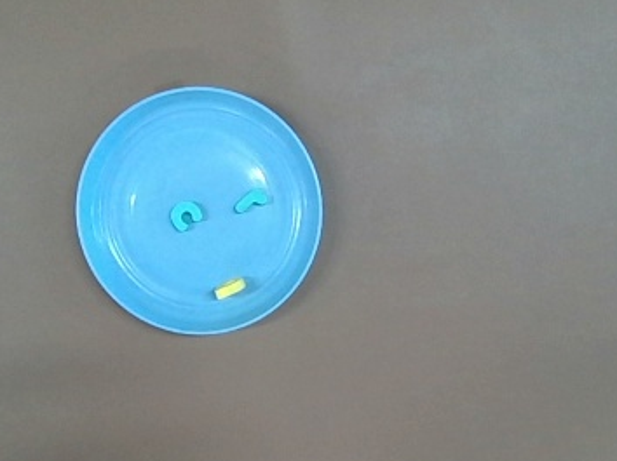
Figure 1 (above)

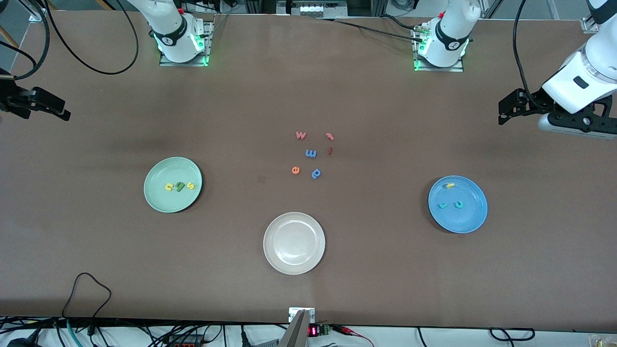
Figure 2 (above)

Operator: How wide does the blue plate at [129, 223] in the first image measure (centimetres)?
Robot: For the blue plate at [129, 223] in the first image, the width is 19.9 cm.
